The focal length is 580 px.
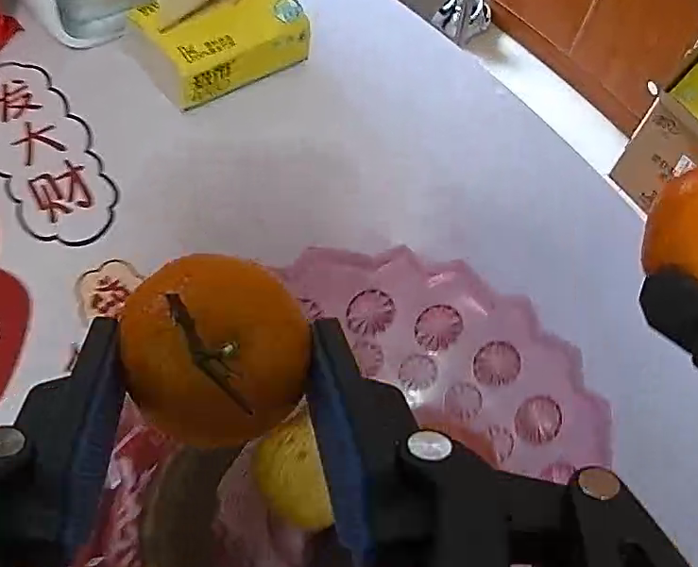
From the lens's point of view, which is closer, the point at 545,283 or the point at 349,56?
the point at 545,283

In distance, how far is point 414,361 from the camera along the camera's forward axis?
1.148ft

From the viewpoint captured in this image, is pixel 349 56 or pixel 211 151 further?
pixel 349 56

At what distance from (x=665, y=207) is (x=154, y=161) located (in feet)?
1.200

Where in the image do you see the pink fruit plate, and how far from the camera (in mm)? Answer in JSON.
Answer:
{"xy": [485, 361], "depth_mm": 343}

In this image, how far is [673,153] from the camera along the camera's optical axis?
139.2cm

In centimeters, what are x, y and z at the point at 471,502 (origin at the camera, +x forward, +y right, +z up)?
(7.5, 1.8, -3.0)

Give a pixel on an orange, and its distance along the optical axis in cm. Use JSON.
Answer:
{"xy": [215, 349], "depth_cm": 9.9}

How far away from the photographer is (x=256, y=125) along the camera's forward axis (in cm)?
45.2

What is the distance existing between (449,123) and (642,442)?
12.35 inches

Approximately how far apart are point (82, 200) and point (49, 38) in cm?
20.7

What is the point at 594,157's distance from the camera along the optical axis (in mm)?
1651

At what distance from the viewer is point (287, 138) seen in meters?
0.450

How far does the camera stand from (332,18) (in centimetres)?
54.3

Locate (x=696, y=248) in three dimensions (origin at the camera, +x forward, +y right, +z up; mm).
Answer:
(133, 92, 5)

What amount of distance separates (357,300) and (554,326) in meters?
0.173

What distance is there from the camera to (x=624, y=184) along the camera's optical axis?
1.583 meters

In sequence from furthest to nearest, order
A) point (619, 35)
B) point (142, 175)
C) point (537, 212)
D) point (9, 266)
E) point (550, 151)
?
point (619, 35) > point (550, 151) > point (537, 212) > point (142, 175) > point (9, 266)

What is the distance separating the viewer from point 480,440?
0.339 m

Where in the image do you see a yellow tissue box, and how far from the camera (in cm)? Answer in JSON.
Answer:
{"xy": [225, 41], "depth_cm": 42.2}
